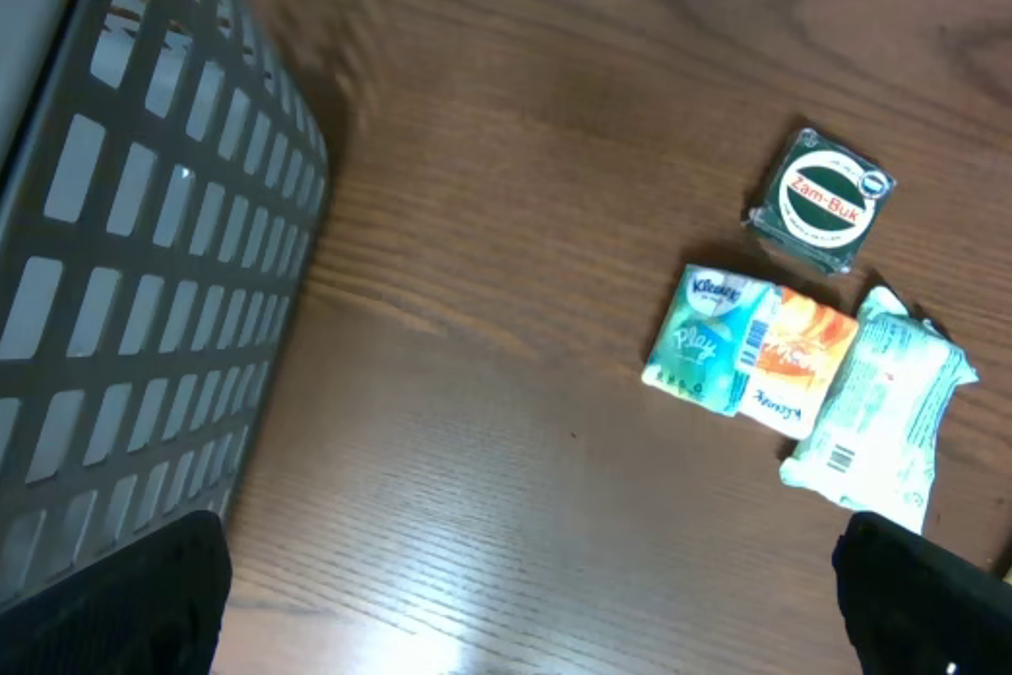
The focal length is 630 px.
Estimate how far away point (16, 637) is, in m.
0.063
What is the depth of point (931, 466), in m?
0.344
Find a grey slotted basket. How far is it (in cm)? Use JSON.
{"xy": [84, 390], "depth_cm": 18.8}
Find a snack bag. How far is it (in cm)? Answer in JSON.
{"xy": [863, 460], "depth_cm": 34.7}
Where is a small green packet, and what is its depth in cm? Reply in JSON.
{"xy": [828, 189], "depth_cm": 35.8}
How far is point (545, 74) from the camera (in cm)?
38.9
